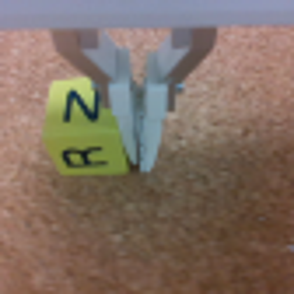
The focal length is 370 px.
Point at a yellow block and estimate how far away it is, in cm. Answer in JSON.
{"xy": [82, 138], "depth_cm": 15.7}
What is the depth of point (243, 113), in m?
0.201
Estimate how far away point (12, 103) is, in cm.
21.9
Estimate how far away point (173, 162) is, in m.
0.185
